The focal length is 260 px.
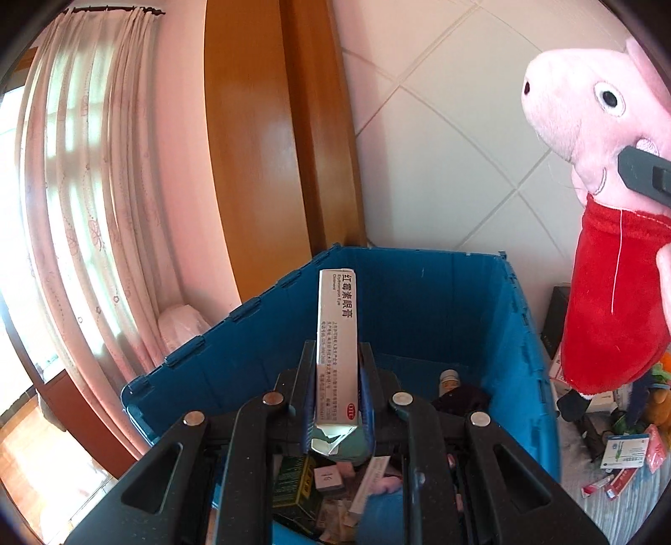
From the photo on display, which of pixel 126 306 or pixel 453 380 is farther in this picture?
pixel 126 306

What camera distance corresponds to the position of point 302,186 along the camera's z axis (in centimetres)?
59.3

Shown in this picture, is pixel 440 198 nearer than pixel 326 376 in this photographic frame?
No

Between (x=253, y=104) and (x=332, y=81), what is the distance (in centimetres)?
21.2

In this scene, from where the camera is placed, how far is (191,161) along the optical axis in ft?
2.866

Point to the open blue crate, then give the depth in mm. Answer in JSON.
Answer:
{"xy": [424, 293], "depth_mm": 574}

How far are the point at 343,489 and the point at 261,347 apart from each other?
0.822 feet

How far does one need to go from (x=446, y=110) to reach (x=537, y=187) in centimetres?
31.4

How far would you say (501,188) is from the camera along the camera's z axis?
0.536m

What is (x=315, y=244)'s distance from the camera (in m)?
0.662

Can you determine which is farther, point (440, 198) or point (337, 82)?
point (440, 198)

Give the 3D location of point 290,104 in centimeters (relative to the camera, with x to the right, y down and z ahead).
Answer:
(-10.6, -42.9, 50.2)

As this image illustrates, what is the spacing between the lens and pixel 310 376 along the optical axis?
0.303ft

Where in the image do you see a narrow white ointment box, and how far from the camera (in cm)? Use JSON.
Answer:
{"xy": [337, 348], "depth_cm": 10.3}

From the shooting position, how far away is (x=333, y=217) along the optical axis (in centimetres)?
64.0

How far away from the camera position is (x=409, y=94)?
521 mm

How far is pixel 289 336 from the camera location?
447 millimetres

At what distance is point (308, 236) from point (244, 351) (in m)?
0.361

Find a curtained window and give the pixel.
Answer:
(84, 209)

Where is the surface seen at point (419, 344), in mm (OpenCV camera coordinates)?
(217, 157, 624)
